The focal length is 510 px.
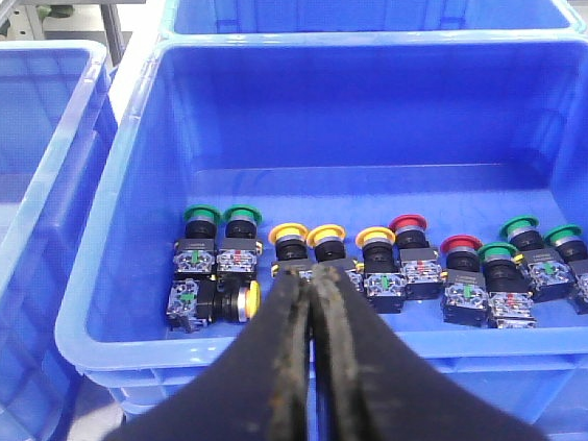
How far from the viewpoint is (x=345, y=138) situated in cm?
55.6

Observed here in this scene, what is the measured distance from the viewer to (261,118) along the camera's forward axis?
533mm

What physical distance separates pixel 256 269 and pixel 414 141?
0.745ft

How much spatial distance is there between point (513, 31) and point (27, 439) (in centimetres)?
52.2

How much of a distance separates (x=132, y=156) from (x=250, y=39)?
0.181 m

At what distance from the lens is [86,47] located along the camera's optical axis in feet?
1.534

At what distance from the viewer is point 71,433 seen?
384mm

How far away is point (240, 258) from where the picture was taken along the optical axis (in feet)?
1.535

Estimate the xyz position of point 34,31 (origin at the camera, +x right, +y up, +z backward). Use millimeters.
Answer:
(-669, 488, -1320)

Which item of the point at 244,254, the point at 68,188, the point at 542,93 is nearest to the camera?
the point at 68,188

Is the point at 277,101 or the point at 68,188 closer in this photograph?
the point at 68,188

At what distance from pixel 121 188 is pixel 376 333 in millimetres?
297

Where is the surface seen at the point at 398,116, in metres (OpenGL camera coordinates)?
(0.111, 0.111, -0.534)

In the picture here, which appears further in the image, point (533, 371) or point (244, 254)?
point (244, 254)

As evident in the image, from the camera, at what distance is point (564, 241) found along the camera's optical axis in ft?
1.564

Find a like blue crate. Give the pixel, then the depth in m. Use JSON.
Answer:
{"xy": [38, 57], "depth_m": 0.475}

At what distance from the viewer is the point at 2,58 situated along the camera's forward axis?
1.556 feet

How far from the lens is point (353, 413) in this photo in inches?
2.65
